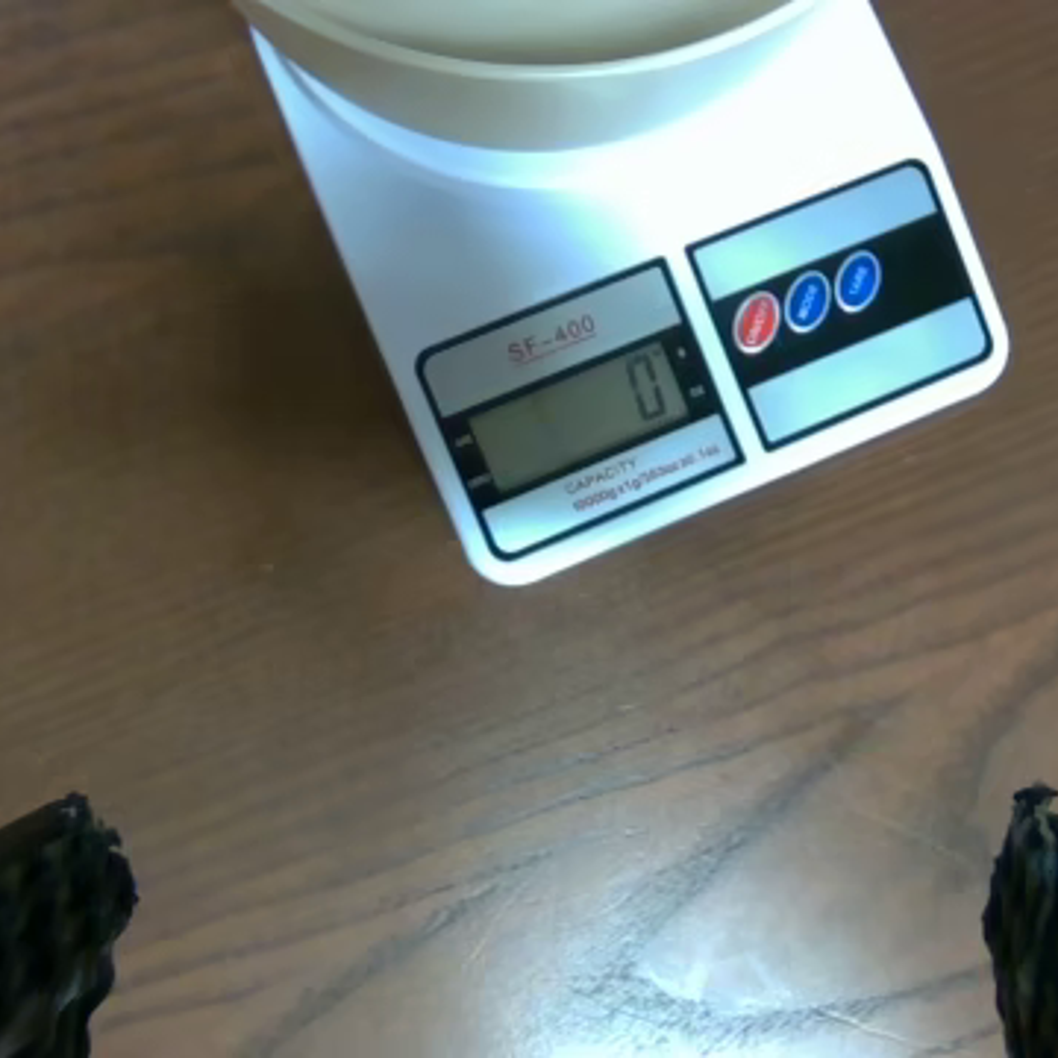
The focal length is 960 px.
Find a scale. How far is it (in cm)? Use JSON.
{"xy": [683, 304], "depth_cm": 23.7}
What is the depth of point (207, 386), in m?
0.248
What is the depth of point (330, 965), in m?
0.236
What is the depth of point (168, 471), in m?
0.245
